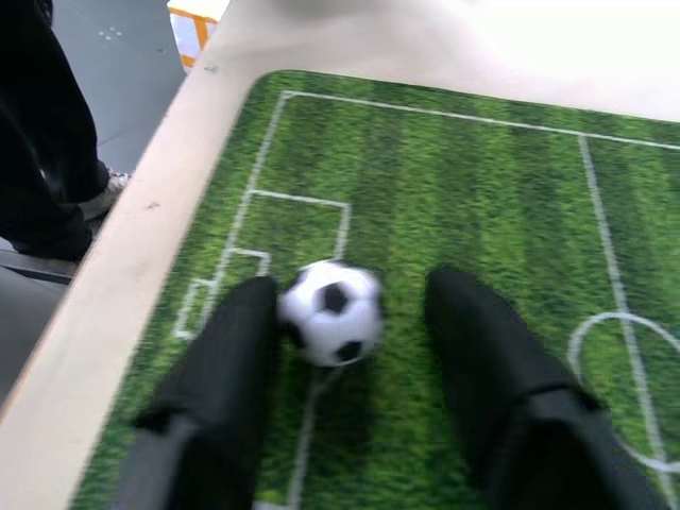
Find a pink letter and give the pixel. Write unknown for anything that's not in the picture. unknown
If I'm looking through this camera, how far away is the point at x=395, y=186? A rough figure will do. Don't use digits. Thirteen centimetres.
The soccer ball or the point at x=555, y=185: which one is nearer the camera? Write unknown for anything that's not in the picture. The soccer ball.
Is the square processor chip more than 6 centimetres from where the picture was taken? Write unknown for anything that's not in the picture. unknown
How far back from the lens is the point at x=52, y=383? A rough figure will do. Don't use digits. Nine centimetres.
